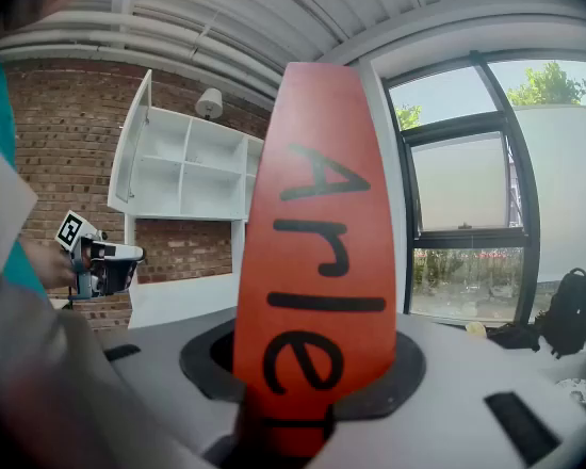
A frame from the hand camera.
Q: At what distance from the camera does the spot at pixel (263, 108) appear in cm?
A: about 150 cm
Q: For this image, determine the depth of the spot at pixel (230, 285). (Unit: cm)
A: about 124 cm
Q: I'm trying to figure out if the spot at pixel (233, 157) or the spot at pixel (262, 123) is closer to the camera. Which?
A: the spot at pixel (233, 157)
